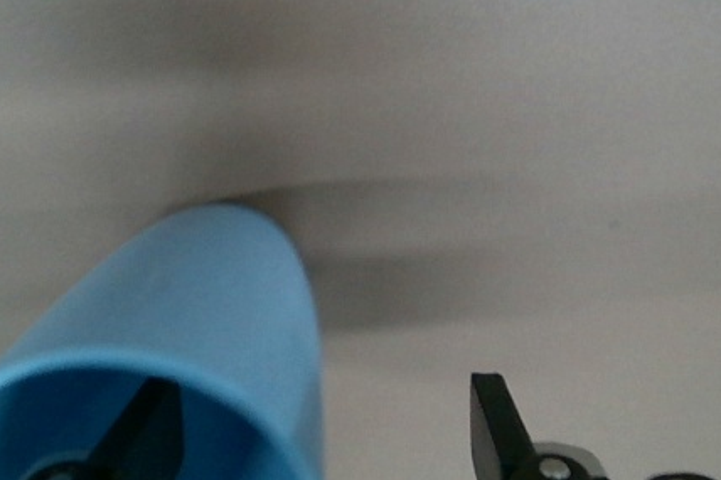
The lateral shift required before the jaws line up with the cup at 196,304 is 0.025m left.
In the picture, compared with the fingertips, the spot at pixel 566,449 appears lower.
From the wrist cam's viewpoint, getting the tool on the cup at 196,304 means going up.
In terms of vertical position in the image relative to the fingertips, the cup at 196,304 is further up.
